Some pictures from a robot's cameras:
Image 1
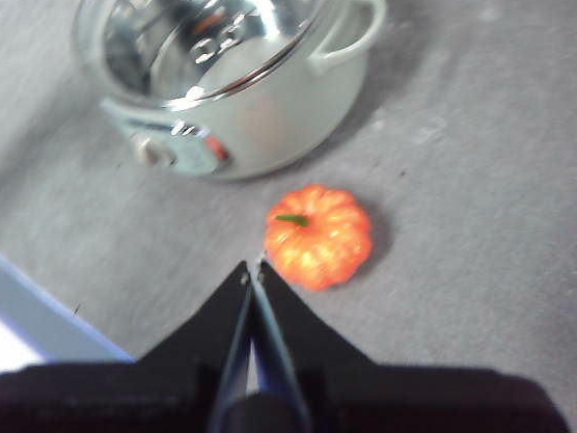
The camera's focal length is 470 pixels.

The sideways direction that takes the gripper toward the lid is left.
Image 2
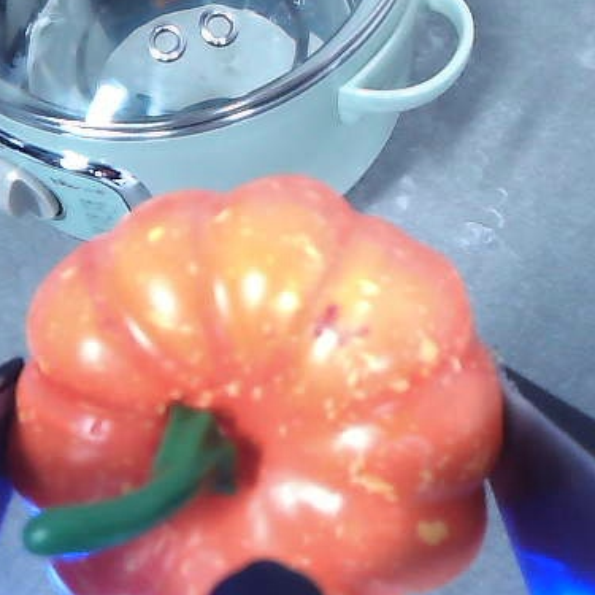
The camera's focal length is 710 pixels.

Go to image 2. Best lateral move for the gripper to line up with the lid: left.
